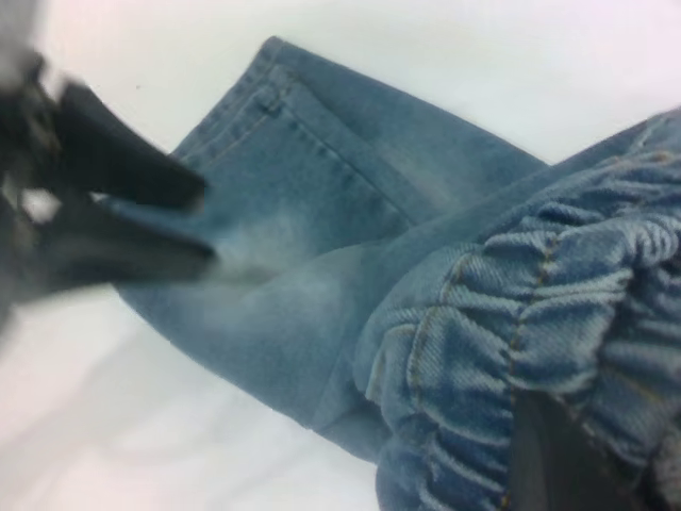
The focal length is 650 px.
### closest to cam between the surface at column 72, row 54 and the surface at column 112, row 348? Answer in a sentence.
Between the surface at column 72, row 54 and the surface at column 112, row 348, the one more in the foreground is the surface at column 112, row 348.

### is the surface at column 355, row 483 closer than 10cm to the camera
no

### the camera and the surface at column 51, row 313 more than 90cm apart?
no

### Estimate how far the surface at column 355, row 483 lies from the surface at column 112, row 348 in the physical scene. [centimetres] Answer in a sentence.
The surface at column 112, row 348 and the surface at column 355, row 483 are 21.1cm apart.

### Please compute the straight-line distance between the surface at column 571, row 46 and the surface at column 509, row 75. [centimetres] Answer in a sentence.
The surface at column 571, row 46 and the surface at column 509, row 75 are 3.5cm apart.

### Distance from the surface at column 72, row 54 to the surface at column 102, row 477 in centimetres? Answer in a sentence.
The distance from the surface at column 102, row 477 to the surface at column 72, row 54 is 42.4cm.

### is the camera less than 70cm away from the surface at column 571, row 46
yes

